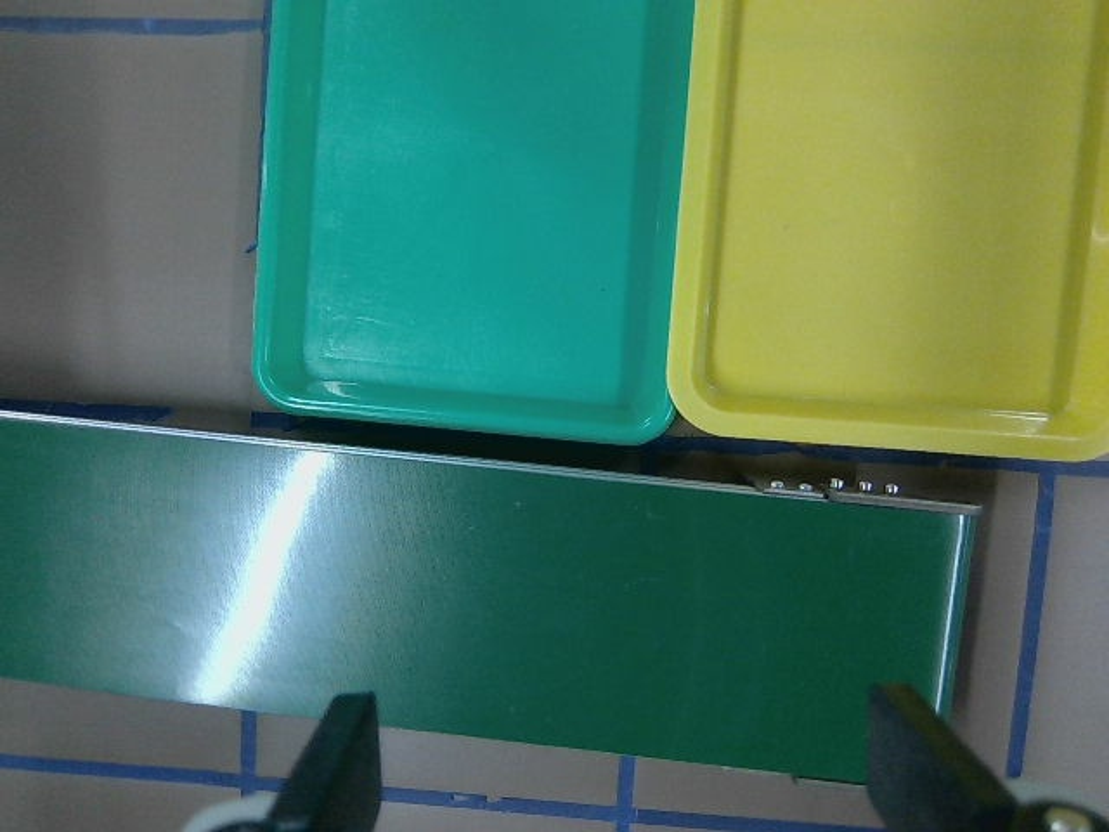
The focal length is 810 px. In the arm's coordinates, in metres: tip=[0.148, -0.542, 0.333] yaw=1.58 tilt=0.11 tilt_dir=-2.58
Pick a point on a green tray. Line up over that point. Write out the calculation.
Green tray: pixel (472, 169)
Spot straight below the gripper: (613, 518)
Gap right in the image ≈ -0.079 m
Gap up in the image ≈ 0.203 m
Image right, in the arm's axes = (cos(yaw), sin(yaw)) = (cos(1.58), sin(1.58)) = (-0.009, 1.000)
Image up, in the arm's axes = (-sin(yaw), cos(yaw)) = (-1.000, -0.009)
Move = gap right × image right + gap up × image up = -0.079 × (-0.009, 1.000) + 0.203 × (-1.000, -0.009) = (-0.202, -0.081) m
Target = tip + move = (0.148, -0.542) + (-0.202, -0.081) = (-0.054, -0.623) m
Length of the move = √((-0.202)² + (-0.081)²) = 0.218 m
Lined up before moving (within 0.02 m)? 0.218 ≥ 0.02, so no
